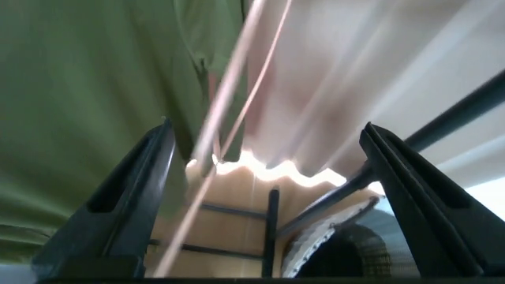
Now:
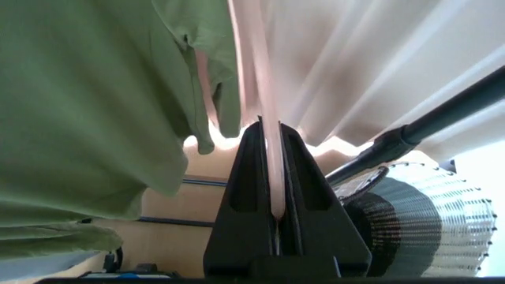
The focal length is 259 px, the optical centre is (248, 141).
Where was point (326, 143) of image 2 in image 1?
[320, 174]
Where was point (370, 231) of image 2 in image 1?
[361, 267]
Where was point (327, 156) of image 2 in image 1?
[321, 187]
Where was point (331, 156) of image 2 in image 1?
[324, 187]
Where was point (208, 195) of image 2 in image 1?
[199, 221]
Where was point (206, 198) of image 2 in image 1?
[196, 224]
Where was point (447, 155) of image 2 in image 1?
hidden
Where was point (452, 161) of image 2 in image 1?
hidden
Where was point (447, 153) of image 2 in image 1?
hidden
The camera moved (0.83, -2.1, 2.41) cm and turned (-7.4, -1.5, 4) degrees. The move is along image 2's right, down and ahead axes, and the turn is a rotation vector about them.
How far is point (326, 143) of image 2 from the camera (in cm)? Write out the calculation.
Match in image 1: (320, 174)
Lens distortion: small
With the camera's turn undone = (320, 174) rotated by (7.4, 1.5, -4) degrees = (328, 135)
Disparity in y = 135 - 143 = -8 px, too small to triangulate
Estimated depth ≈ 107.7 cm
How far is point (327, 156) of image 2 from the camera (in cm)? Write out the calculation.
Match in image 1: (321, 187)
Lens distortion: small
With the camera's turn undone = (321, 187) rotated by (7.4, 1.5, -4) degrees = (329, 148)
Disparity in y = 148 - 156 = -8 px, too small to triangulate
Estimated depth ≈ 108.4 cm
